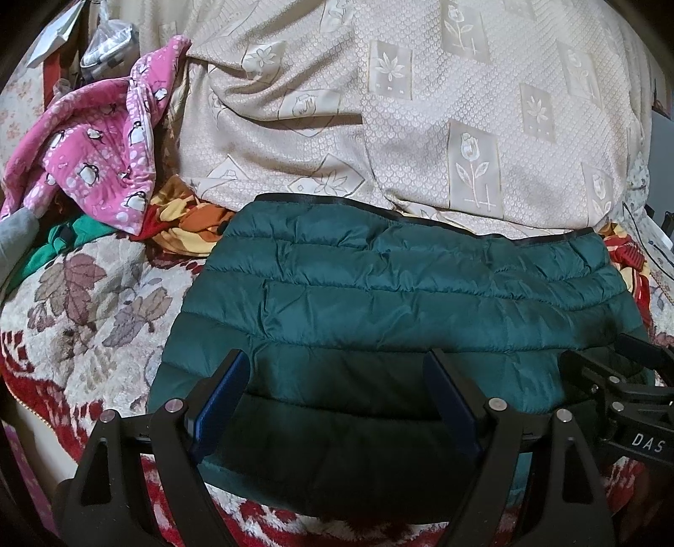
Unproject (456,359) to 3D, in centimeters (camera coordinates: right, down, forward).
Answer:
(6.4, 4.2, 12.5)

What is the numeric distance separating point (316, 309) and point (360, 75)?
450 millimetres

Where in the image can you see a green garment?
(55, 248)

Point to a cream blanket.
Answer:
(84, 303)

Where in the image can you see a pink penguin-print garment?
[97,156]

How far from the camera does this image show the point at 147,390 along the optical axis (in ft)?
0.66

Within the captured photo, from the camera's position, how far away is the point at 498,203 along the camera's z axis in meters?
0.40

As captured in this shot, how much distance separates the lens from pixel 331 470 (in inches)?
3.78

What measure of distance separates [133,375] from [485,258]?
1.249 feet

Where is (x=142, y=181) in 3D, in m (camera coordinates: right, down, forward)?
(-0.387, -0.201, 0.378)

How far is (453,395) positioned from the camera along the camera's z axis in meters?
0.08

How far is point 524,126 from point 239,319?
0.61 metres

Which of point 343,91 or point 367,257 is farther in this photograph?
point 343,91

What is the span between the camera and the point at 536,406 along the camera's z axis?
0.10 metres

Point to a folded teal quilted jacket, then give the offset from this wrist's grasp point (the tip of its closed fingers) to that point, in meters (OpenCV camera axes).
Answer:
[400, 303], offset (0.038, -0.022, 0.022)

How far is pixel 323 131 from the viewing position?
453 mm

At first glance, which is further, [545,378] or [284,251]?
[284,251]

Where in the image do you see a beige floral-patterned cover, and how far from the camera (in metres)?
(421, 105), 0.368 metres

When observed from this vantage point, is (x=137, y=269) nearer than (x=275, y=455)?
No

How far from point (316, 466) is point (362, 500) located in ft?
0.09

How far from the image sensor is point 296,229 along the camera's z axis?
0.21m

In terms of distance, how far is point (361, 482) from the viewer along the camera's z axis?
92 millimetres
